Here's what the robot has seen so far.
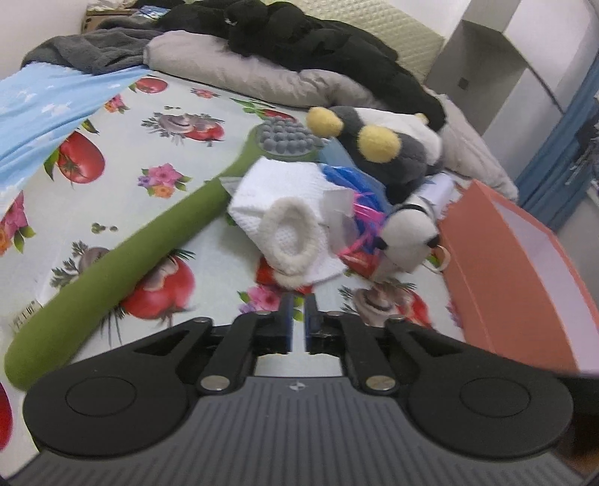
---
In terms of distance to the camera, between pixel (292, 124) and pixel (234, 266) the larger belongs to pixel (292, 124).
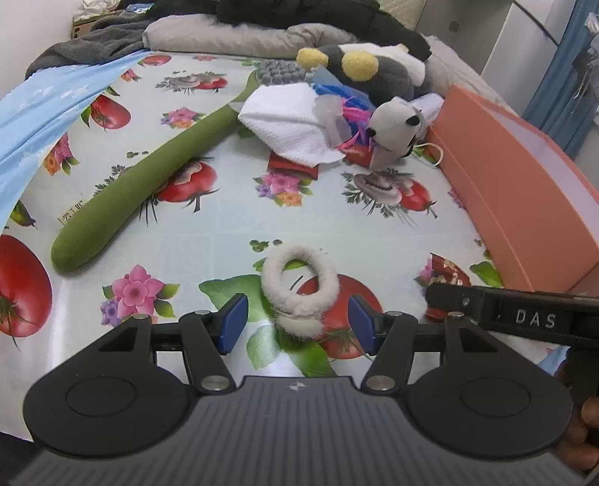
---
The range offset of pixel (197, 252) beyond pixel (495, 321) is three inches.
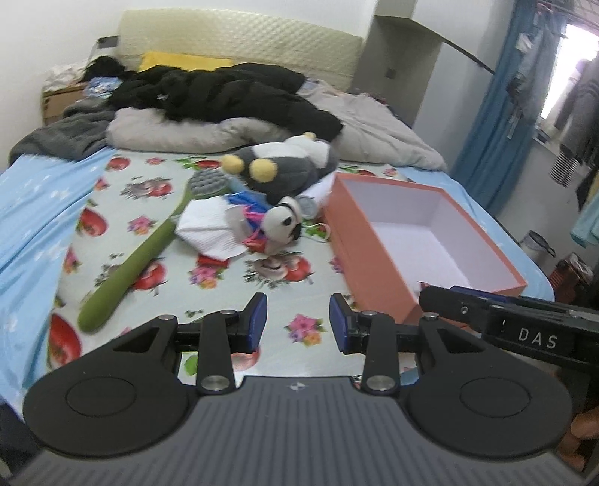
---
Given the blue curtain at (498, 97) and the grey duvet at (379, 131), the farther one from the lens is the blue curtain.
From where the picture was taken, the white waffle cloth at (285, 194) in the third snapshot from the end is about ten inches away.
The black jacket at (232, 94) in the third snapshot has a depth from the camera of thirty inches.
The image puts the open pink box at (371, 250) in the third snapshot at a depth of sixteen inches.
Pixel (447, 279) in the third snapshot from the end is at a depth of fourteen inches.
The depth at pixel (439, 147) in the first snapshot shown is nineteen inches.
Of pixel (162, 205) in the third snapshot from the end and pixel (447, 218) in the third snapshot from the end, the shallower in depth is pixel (162, 205) in the third snapshot from the end.
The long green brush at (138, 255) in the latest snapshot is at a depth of sixteen inches.
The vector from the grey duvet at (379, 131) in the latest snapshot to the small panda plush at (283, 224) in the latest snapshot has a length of thirty-three inches.
